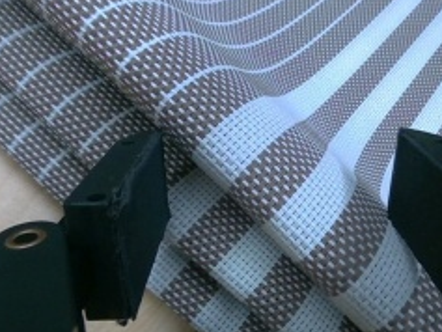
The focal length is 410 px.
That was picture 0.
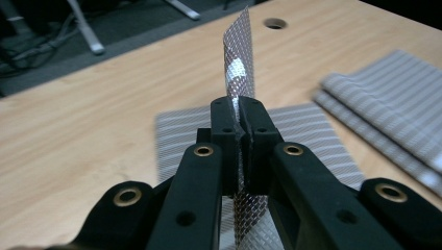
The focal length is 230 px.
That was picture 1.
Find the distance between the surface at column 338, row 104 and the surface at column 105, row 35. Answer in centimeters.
Close to 223.5 cm.
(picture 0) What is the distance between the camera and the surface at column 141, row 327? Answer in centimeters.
12.3 cm, roughly.
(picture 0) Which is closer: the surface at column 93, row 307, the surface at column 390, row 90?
Pretty sure it's the surface at column 93, row 307.
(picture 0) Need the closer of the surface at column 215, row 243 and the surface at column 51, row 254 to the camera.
The surface at column 51, row 254 is closer to the camera.
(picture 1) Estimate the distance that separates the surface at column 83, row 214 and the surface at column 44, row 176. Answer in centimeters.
Looks like 7.4 cm.
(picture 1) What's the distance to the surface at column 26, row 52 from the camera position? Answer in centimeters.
The surface at column 26, row 52 sits about 191.2 cm away.
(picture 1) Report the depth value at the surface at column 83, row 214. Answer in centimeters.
Its depth is about 23.2 cm.
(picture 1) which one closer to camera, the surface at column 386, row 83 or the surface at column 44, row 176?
It looks like the surface at column 44, row 176 is nearer.
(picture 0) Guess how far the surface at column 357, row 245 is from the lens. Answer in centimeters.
Roughly 10.5 cm.
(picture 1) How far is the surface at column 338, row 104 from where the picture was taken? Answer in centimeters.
About 31.9 cm.
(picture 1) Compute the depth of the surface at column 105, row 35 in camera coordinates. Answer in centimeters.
It's 203.1 cm away.
